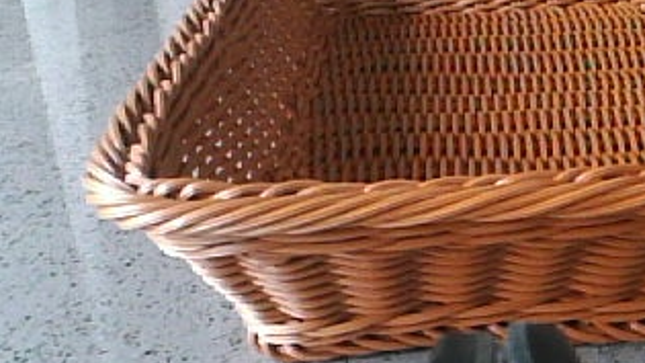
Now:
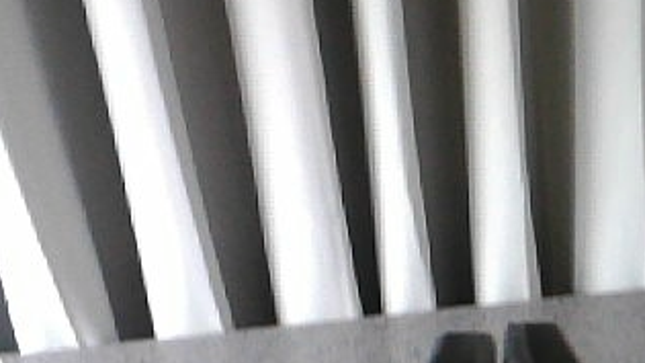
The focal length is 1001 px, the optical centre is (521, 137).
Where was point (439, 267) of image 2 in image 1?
out of view
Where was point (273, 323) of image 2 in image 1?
out of view
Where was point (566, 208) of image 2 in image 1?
out of view
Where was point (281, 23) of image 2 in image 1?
out of view
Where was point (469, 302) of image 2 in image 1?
out of view
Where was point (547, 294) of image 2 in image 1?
out of view
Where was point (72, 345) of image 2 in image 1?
out of view
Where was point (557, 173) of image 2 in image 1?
out of view
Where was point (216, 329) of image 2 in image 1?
out of view
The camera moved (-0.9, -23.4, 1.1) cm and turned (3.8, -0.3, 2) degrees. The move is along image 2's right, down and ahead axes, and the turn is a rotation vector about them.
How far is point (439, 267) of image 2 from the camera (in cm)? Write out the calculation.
Match in image 1: out of view, so can't triangulate
Depth by eye ≈ 75.9 cm
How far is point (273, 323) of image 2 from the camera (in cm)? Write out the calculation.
Match in image 1: out of view, so can't triangulate
Depth by eye ≈ 79.1 cm
